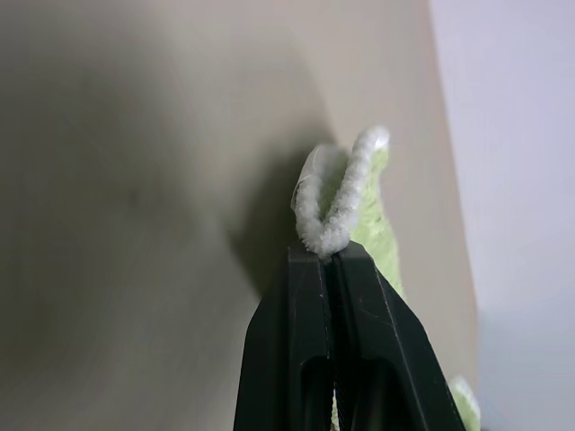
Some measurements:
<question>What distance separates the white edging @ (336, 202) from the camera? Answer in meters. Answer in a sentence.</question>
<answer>From the lens, the white edging @ (336, 202) is about 0.097 m away.</answer>
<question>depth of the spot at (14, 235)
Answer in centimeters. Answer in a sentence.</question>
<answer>Seen from the camera, the spot at (14, 235) lies at a depth of 6.7 cm.</answer>
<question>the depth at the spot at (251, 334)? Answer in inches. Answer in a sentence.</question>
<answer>Seen from the camera, the spot at (251, 334) lies at a depth of 2.5 in.</answer>
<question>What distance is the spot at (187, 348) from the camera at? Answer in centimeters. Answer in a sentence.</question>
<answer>The range from the camera to the spot at (187, 348) is 9.2 cm.</answer>
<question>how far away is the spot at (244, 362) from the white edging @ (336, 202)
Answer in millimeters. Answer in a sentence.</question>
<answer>The estimated distance from the spot at (244, 362) to the white edging @ (336, 202) is 51 mm.</answer>
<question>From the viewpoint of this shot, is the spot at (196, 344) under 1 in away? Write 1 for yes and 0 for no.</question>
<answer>0</answer>
